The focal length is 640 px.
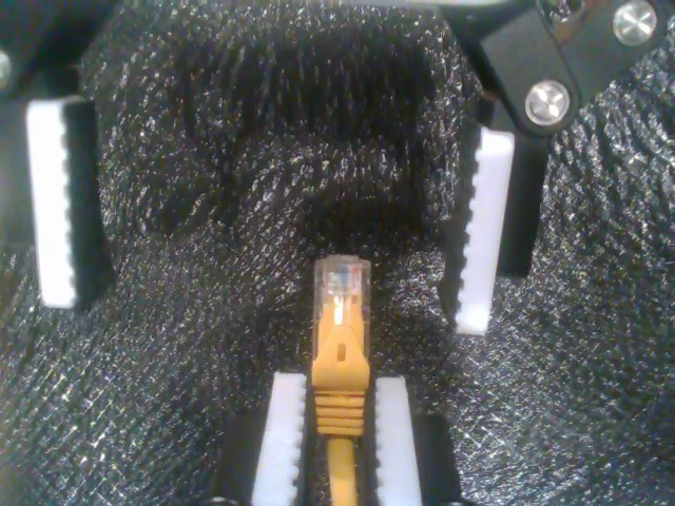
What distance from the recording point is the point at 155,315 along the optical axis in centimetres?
40.1

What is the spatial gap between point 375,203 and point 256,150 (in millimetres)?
83

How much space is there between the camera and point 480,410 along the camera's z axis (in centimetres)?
37.6

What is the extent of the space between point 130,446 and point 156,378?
0.140 ft

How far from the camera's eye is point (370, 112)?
400mm

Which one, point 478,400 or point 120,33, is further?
point 120,33

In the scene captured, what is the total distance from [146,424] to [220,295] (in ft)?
0.293

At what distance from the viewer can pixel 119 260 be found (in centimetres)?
40.8

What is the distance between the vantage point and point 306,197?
399 mm

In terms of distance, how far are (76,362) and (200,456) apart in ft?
0.323

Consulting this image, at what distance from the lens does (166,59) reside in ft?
1.361

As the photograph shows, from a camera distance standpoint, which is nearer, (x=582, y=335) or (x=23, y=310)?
(x=582, y=335)

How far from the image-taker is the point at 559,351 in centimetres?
37.7

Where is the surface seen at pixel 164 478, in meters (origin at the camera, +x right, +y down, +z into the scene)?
(-0.057, 0.072, 0.204)

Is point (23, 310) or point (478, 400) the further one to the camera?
point (23, 310)

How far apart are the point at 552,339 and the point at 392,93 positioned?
0.581 feet

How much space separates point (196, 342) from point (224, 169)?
0.109 meters

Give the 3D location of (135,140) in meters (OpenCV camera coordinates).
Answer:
(-0.134, -0.070, 0.413)

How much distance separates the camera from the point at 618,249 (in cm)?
38.1

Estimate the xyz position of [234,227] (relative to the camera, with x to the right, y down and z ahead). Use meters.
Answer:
(-0.069, -0.015, 0.401)

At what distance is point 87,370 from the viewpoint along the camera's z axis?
0.401 m
